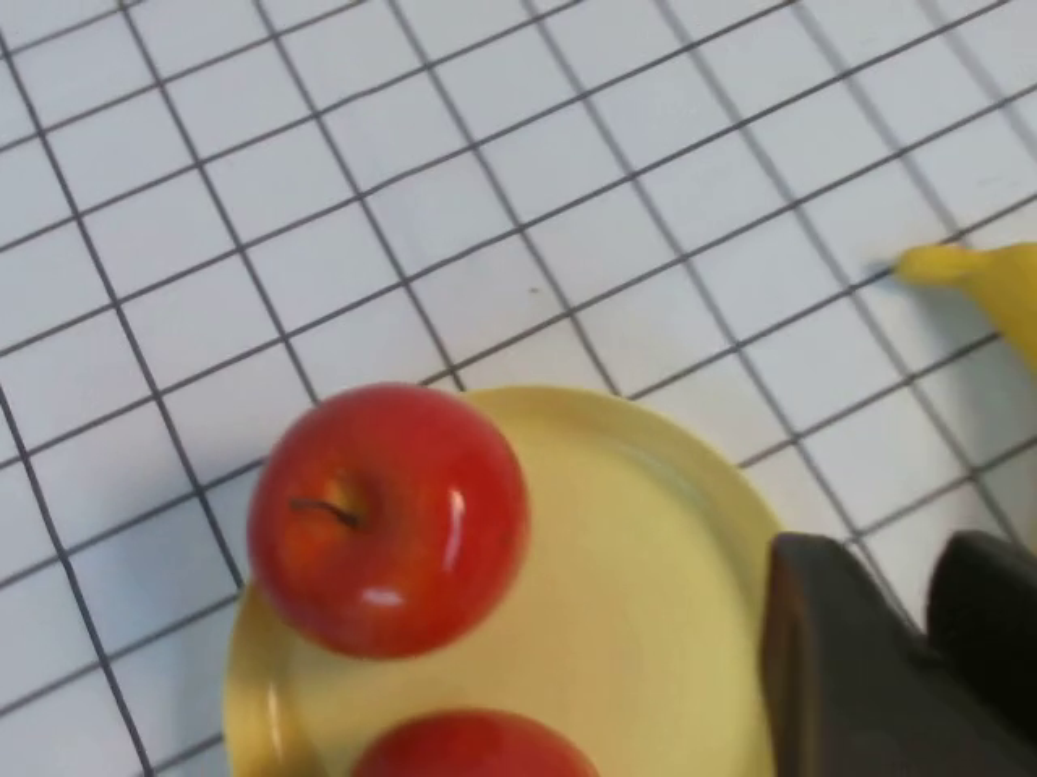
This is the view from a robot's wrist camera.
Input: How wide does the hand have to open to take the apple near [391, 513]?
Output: 78 mm
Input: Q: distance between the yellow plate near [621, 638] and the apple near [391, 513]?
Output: 113 mm
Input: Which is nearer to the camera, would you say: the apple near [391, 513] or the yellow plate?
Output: The apple
